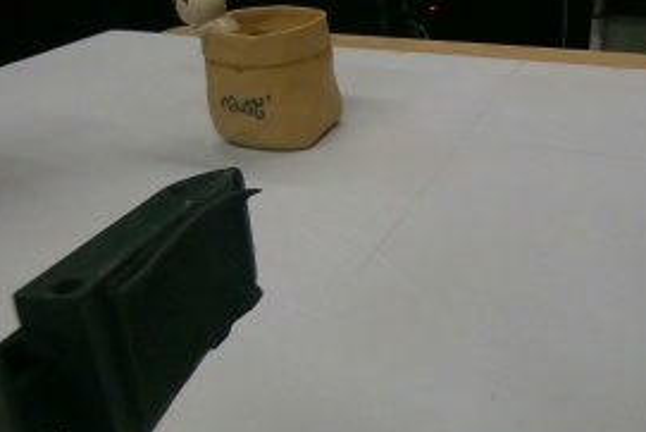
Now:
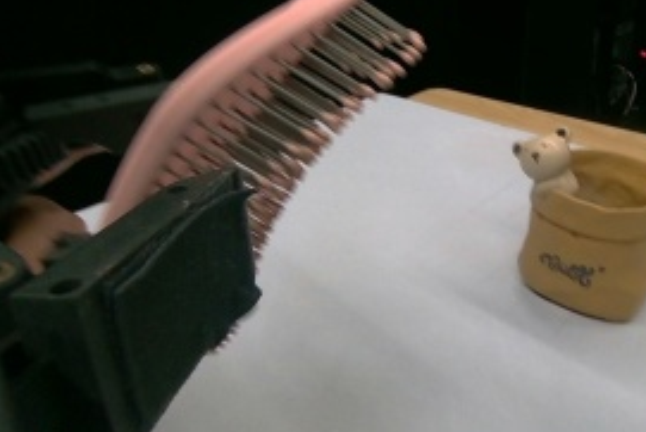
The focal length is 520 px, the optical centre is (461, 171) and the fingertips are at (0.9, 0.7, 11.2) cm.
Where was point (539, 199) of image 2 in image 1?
[205, 46]
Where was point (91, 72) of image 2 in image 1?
out of view
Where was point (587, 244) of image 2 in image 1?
[250, 75]
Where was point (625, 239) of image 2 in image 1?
[280, 63]
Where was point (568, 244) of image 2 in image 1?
[236, 81]
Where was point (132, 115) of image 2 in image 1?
out of view
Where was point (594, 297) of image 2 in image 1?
[272, 127]
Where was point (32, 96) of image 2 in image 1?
out of view
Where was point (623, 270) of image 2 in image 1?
[288, 95]
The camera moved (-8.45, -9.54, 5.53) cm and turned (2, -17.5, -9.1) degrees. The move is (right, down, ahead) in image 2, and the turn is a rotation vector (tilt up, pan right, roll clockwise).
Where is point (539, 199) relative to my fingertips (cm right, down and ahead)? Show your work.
Match in image 1: (205, 46)
Lens distortion: small
Without the rotation = (205, 46) rotated by (-2, 17.5, 9.1) degrees = (401, 52)
Disparity in y = 52 - 199 = -147 px
Pixels from centre = 52 - 171 = -119 px
Depth = (focal length · move down - pixels from centre · move ahead) / disparity = (520 · (-9.54) - (-119) · 5.53) / (-147) = (-4960.8 - (-658.07)) / (-147) = -4302.73 / (-147) = 29.3 cm
Right of the camera = (x - centre x) · depth / focal length = (539 - 461) · 29.3 / 520 = 4.4 cm
Down from the camera = (y - centre y) · depth / focal length = (199 - 171) · 29.3 / 520 = 1.6 cm
From the fingertips = (right, down, depth) - fingertips = (4.4, 1.6, 29.3) - (0.9, 0.7, 11.2) = (3.5, 0.9, 18.1) cm
Between the fingers? no
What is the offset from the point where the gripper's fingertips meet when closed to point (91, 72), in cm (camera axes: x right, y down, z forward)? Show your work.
Match in image 1: out of view, so can't triangulate
Estimated depth ≈ 17.5 cm
Right of the camera ≈ -12.6 cm
Down from the camera ≈ -3.4 cm
From the fingertips = (right, down, depth) - fingertips = (-12.6, -3.4, 17.5) - (0.9, 0.7, 11.2) = (-13.5, -4.1, 6.3) cm
Between the fingers? no
